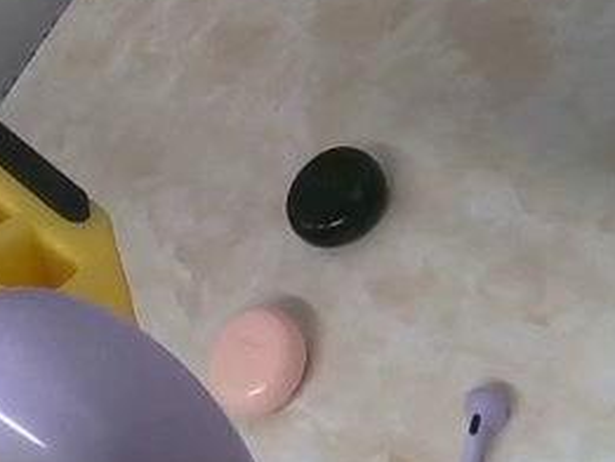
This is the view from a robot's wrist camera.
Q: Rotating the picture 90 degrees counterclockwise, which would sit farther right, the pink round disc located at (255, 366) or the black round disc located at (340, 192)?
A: the pink round disc
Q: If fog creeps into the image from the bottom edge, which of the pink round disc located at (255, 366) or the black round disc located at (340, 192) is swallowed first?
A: the pink round disc
